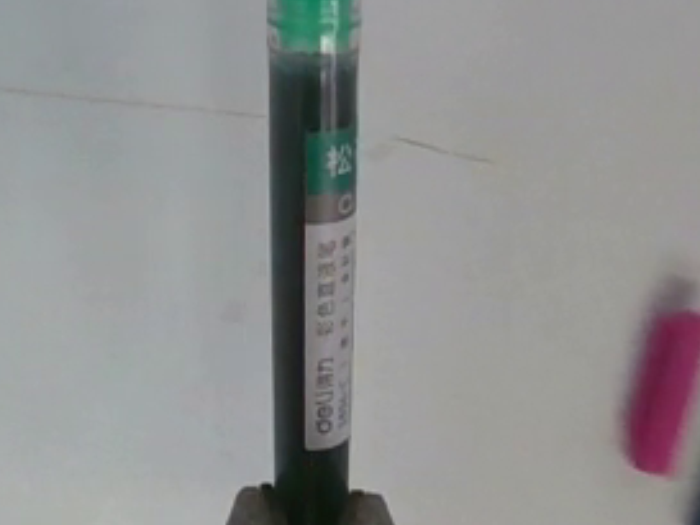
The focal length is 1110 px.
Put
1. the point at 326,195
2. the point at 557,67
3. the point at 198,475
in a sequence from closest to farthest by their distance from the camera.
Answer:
the point at 326,195
the point at 198,475
the point at 557,67

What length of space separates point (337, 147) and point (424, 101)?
0.432ft

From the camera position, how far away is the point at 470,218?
25.3 centimetres

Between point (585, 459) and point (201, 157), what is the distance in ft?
0.393

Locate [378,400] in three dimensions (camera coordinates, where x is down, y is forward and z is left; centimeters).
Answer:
(3.2, 24.8, -0.6)

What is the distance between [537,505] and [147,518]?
9.6 cm

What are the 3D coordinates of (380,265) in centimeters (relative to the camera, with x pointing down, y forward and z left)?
(0.1, 24.6, -0.7)

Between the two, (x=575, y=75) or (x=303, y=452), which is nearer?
(x=303, y=452)

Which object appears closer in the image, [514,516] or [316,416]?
[316,416]

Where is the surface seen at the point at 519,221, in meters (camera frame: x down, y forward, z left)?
(-0.009, 0.258, -0.039)

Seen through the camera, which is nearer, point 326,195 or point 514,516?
point 326,195

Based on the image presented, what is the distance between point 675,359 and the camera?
0.266 metres

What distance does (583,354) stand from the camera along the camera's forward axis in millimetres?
267

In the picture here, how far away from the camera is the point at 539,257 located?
0.260m

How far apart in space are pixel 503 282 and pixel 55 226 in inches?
4.01

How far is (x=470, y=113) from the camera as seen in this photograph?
0.824 feet

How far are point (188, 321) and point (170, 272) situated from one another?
11 mm

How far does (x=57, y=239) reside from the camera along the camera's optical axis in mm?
220

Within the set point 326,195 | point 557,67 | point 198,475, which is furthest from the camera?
point 557,67

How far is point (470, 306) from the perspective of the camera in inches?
10.02

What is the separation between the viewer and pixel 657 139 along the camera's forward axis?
0.884 ft

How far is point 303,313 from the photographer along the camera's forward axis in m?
0.125
